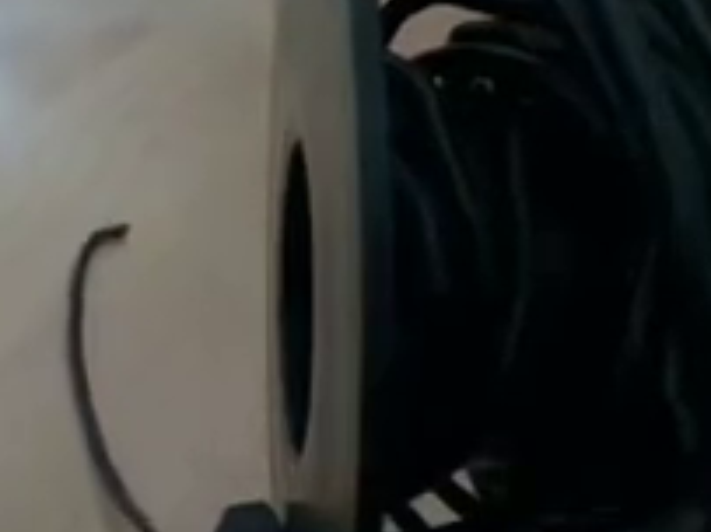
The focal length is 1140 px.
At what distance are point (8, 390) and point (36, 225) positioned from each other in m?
0.053

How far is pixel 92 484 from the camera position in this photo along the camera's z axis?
17.6 cm

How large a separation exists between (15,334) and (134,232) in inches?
1.78

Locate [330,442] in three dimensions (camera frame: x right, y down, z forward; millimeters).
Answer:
(-2, 13, 83)

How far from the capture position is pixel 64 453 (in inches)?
7.10

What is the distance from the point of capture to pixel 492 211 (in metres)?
0.088

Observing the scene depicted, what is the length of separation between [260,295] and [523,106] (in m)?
0.147

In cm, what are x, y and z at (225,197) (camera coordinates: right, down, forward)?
(-3.0, -1.5, 26.2)

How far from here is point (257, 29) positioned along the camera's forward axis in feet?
1.138

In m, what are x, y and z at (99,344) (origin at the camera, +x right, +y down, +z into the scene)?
(-0.048, 0.015, 0.206)

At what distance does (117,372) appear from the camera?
0.659ft

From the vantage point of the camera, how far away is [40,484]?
17.3cm

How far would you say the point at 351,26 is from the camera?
0.081 metres

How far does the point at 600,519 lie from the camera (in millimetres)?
85

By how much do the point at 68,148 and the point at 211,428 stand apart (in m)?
0.095

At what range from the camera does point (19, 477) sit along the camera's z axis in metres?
0.173
